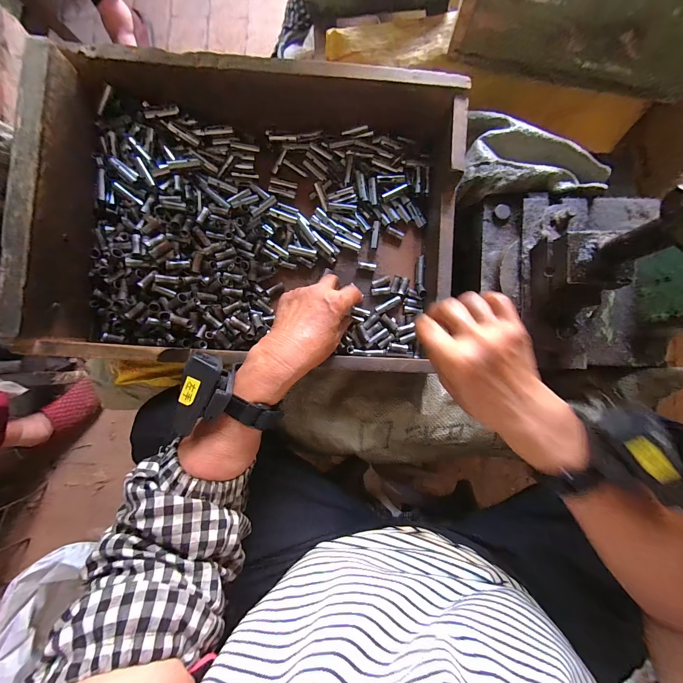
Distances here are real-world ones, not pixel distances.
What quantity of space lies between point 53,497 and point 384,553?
1.069m

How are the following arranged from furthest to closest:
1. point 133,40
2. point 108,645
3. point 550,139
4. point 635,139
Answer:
point 133,40, point 635,139, point 550,139, point 108,645

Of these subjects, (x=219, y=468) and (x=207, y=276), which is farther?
(x=207, y=276)

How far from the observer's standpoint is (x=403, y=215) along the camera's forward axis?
15.63 inches

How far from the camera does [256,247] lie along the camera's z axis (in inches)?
15.03

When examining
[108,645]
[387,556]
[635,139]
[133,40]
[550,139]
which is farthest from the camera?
[133,40]

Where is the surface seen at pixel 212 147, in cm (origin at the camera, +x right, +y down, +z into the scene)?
(-17.0, -25.7, 38.7)

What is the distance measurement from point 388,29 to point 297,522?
0.722m

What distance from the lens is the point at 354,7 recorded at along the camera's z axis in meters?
0.453

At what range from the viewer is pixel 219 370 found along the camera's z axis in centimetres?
25.5

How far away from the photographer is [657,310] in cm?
32.6

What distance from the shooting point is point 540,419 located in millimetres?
238

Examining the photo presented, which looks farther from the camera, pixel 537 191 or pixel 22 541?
pixel 22 541

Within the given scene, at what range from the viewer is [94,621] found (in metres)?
0.196

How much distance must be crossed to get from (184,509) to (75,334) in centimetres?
25.9

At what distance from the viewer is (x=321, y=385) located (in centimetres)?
39.8

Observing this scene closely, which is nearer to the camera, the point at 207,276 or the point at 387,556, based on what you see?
the point at 387,556

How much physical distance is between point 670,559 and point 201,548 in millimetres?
361

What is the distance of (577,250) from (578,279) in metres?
0.028

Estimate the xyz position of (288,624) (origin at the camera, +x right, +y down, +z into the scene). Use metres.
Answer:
(-0.042, 0.226, 0.234)

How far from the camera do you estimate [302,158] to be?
39.4 cm

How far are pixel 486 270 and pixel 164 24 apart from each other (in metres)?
1.211

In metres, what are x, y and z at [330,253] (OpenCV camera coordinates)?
(-0.014, -0.116, 0.386)
